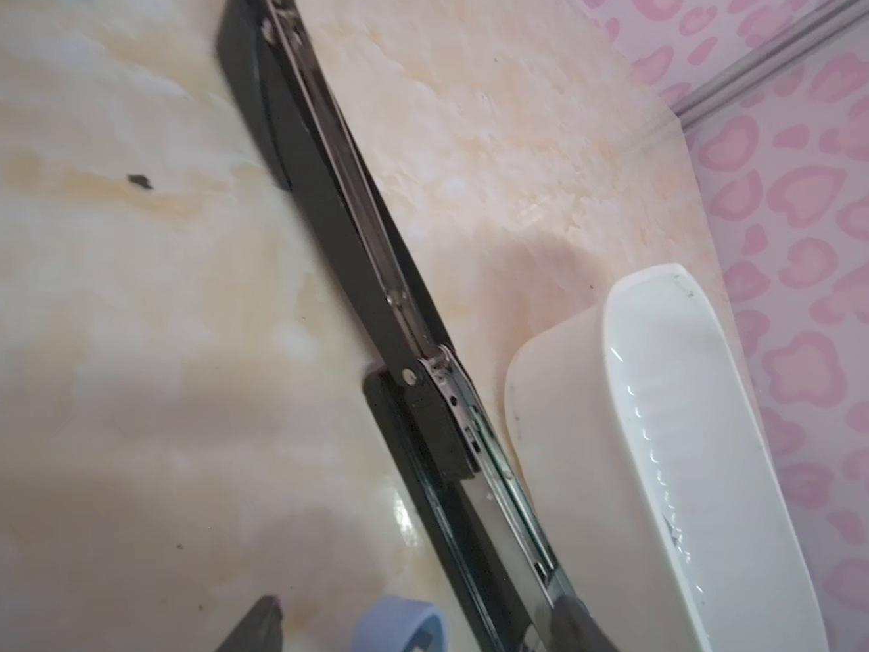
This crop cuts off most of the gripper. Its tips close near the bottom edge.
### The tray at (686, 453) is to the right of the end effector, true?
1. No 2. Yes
2

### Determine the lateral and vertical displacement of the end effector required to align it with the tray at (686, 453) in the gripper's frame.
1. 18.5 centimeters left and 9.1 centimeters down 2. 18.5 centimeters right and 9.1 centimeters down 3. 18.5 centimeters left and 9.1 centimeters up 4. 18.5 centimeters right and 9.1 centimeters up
2

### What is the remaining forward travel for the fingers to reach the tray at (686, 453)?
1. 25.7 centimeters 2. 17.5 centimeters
2

